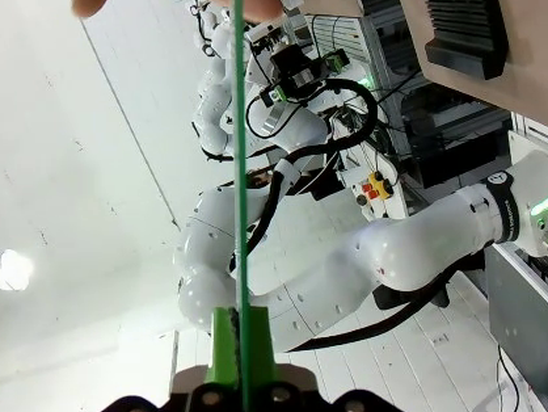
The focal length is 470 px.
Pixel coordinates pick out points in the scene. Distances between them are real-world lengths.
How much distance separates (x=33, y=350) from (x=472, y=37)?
5127 millimetres

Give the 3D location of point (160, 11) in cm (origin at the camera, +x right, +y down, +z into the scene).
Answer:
(-109.0, -193.3, 430.4)

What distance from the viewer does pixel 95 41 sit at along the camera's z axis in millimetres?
4296

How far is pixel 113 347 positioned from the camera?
13.780 ft

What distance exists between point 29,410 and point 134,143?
2.923 metres

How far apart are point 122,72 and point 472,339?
397.6 cm

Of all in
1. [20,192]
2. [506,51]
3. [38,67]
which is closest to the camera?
[506,51]

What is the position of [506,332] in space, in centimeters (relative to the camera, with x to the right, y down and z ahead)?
(60.8, 32.2, 109.4)

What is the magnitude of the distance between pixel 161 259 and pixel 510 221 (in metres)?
5.026

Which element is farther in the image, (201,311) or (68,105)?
(68,105)

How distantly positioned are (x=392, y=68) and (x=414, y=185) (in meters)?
0.555

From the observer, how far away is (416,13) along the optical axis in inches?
30.16

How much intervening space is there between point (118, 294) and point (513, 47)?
5.061 metres

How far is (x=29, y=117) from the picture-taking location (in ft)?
14.639

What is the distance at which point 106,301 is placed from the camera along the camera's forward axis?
4944mm

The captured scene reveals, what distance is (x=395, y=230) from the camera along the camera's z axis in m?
0.762

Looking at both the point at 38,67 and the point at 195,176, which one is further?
the point at 195,176

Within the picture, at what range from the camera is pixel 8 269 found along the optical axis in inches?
122.80

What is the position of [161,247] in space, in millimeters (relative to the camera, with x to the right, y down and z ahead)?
(-1319, 490, 5457)

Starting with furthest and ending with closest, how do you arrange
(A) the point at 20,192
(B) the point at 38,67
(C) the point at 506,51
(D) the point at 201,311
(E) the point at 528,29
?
(A) the point at 20,192
(B) the point at 38,67
(D) the point at 201,311
(C) the point at 506,51
(E) the point at 528,29

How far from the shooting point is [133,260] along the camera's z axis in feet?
17.867

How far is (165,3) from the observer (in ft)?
14.057

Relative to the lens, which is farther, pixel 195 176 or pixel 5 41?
pixel 195 176
